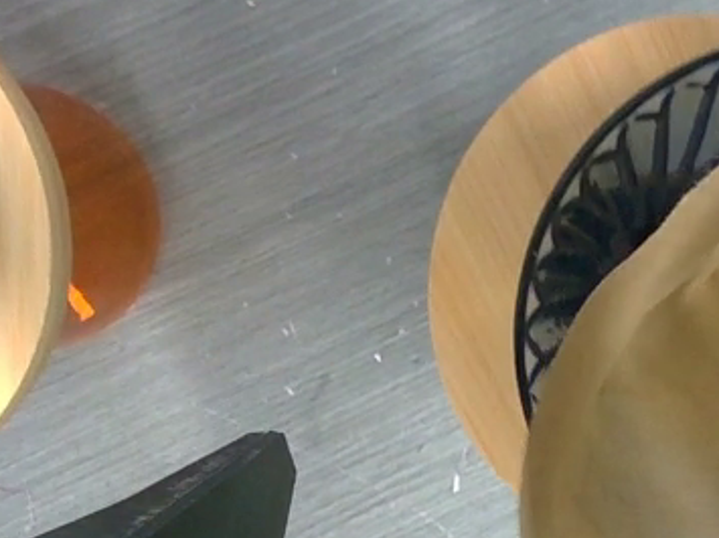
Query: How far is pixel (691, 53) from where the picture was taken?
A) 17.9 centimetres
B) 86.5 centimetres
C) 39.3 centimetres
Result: A
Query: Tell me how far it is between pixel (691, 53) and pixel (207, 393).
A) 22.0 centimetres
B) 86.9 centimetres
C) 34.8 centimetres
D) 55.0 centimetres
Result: A
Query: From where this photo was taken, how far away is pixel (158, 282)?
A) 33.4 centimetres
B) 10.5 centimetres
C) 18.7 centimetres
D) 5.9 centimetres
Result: A
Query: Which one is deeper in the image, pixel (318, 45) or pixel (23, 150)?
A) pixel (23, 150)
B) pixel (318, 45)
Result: B
